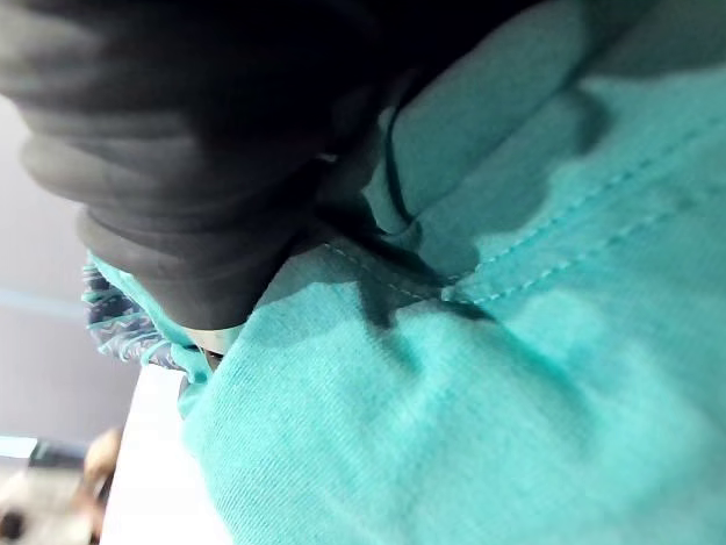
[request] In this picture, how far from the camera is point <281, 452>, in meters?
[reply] 0.066
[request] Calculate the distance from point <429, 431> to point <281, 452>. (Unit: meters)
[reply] 0.029
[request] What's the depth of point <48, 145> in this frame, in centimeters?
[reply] 5.3
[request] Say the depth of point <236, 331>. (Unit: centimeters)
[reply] 8.4
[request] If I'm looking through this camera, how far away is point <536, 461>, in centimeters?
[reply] 5.1
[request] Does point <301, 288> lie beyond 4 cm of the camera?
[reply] yes
